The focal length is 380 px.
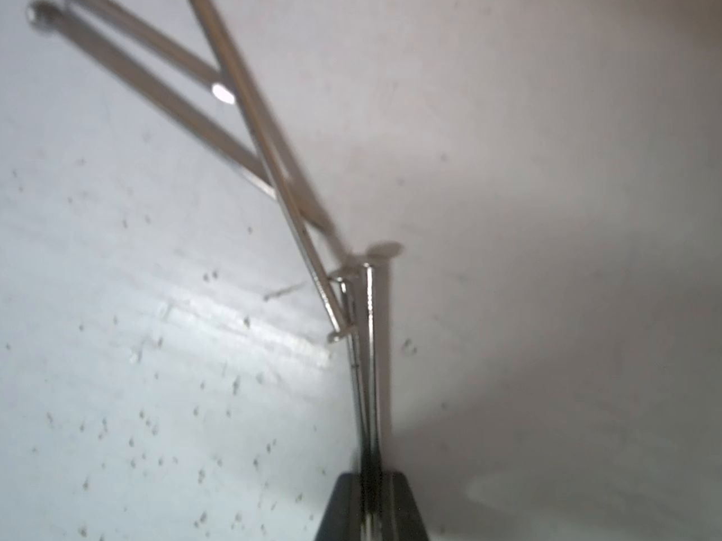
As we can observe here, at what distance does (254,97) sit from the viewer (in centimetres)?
8.0

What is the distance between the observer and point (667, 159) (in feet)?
0.228

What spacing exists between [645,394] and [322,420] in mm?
72

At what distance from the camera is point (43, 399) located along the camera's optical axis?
10.6cm

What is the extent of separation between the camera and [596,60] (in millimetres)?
68

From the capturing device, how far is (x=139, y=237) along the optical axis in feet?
0.298

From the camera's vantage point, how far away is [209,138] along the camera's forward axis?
0.083m

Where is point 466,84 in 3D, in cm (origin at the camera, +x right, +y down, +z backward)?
(2.0, -3.3, -7.2)

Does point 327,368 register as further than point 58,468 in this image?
No

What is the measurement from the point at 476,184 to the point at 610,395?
5.2 cm

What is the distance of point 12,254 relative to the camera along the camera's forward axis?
0.098 metres

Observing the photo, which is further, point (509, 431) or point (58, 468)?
point (58, 468)

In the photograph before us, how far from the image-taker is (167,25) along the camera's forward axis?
0.261 ft

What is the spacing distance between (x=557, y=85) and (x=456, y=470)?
8.1cm

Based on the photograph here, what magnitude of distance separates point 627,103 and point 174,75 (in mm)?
90

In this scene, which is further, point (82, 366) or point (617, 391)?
point (82, 366)

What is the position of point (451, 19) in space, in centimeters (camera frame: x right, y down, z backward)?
(1.7, -4.3, -7.1)

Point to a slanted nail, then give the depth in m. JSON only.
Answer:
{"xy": [251, 108], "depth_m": 0.080}

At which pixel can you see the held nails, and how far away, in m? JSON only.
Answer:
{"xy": [370, 351], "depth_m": 0.086}
